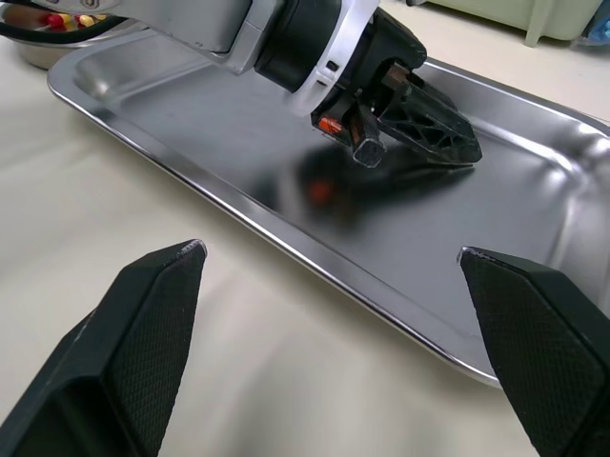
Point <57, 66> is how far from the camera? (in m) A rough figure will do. ~0.22 m.
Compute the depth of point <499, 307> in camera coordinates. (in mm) ~82 mm.
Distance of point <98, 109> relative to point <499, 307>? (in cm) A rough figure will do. ~20 cm.
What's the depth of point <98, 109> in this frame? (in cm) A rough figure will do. ~19 cm.
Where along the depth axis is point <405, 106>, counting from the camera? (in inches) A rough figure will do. ~7 in.
